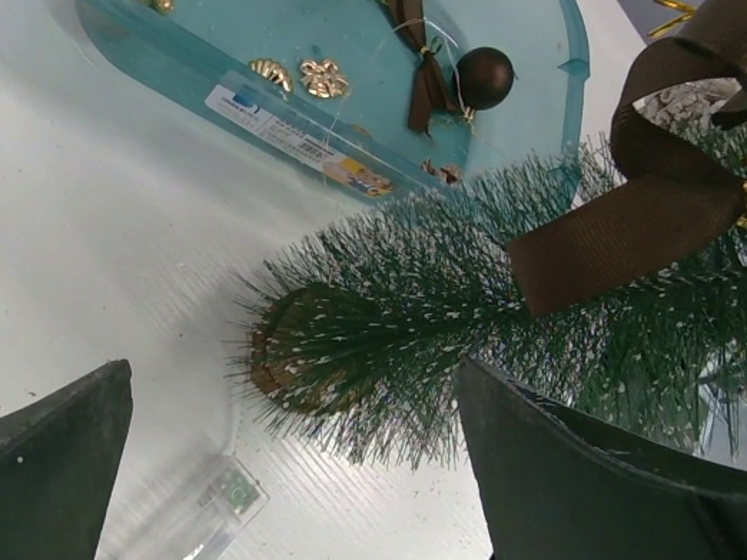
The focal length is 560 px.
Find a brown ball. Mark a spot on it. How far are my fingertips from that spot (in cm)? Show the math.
Where the fingertips would meet: at (292, 371), depth: about 14.9 cm
Brown ball: at (484, 78), depth: about 43.1 cm
Ahead = object depth - fingertip depth = 43.1 - 14.9 = 28.2 cm
Right of the fingertips: about 14.5 cm
Down from the fingertips: about -19.4 cm
Distance = sqrt(ahead^2 + right^2 + down^2) = sqrt(28.2^2 + 14.5^2 + (-19.4)^2) = 37.2 cm
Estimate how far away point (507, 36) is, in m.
0.453
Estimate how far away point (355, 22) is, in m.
0.429
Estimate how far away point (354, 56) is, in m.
0.420
